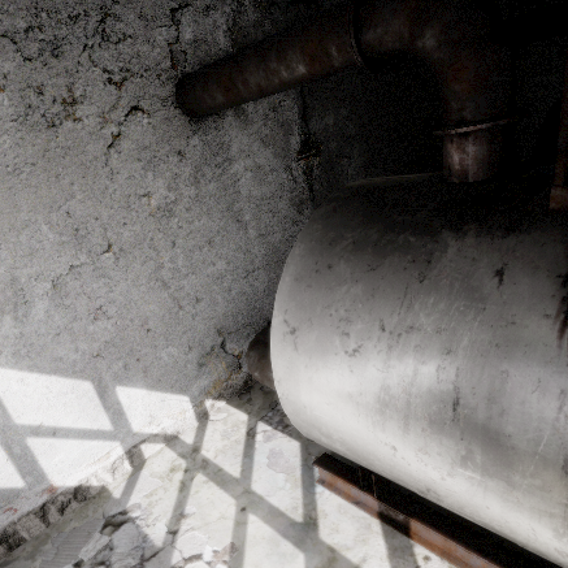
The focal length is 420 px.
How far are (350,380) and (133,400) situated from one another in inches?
162

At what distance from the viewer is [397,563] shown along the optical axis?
14.3 ft

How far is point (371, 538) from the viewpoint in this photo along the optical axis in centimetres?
467

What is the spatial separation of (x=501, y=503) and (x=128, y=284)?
17.5ft

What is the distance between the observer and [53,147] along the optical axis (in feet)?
17.5

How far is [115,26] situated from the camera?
19.0ft

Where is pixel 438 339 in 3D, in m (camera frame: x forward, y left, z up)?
(3.28, -1.19, -0.45)

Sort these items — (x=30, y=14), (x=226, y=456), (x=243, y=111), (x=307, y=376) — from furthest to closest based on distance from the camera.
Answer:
1. (x=243, y=111)
2. (x=226, y=456)
3. (x=30, y=14)
4. (x=307, y=376)

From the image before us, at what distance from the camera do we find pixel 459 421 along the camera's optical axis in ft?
10.3

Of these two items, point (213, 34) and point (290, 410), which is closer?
point (290, 410)

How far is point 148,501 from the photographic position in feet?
18.9

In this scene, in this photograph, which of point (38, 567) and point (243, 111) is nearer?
point (38, 567)

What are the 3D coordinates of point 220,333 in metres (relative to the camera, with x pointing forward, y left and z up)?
(7.54, 1.19, -0.93)

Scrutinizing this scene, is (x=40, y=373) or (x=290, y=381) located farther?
(x=40, y=373)

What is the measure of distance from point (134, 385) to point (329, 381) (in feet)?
12.4

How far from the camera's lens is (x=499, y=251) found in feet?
10.6

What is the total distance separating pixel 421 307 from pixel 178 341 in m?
4.60

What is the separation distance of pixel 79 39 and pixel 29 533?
6734 mm

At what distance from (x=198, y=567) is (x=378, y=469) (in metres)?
2.55

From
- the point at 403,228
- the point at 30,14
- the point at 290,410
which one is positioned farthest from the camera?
the point at 30,14

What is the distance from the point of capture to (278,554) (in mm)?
4649

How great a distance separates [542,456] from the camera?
2.78 m

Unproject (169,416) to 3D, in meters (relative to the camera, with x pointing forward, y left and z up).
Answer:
(6.92, 2.01, -2.33)
